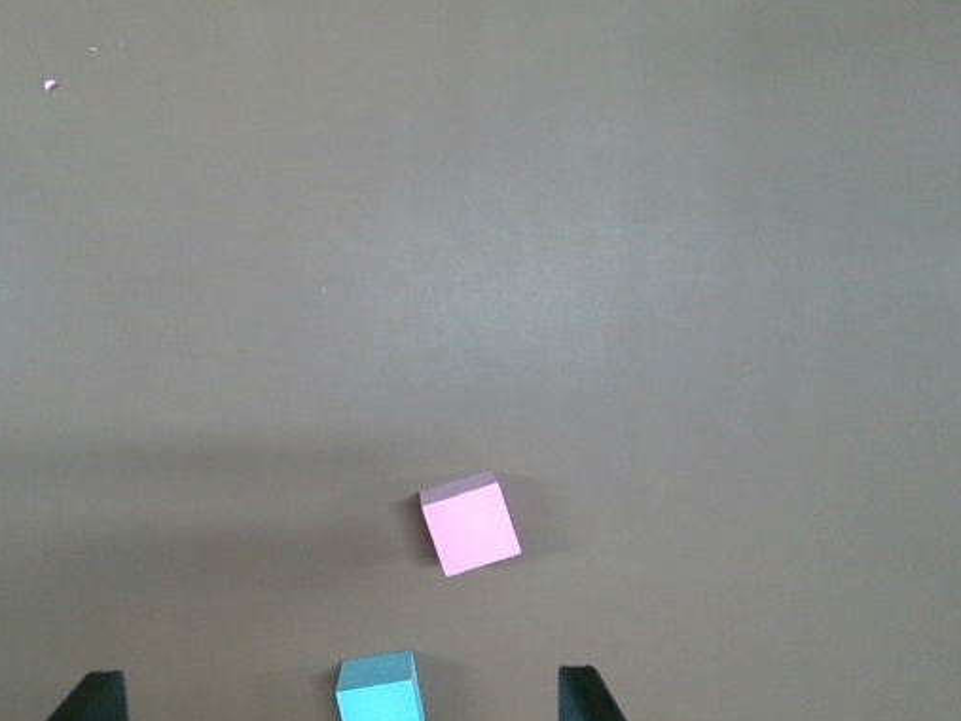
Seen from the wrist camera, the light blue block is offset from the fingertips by 0.7 cm to the right.
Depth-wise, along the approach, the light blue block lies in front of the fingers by 38.4 cm.
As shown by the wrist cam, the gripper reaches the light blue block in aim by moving down.
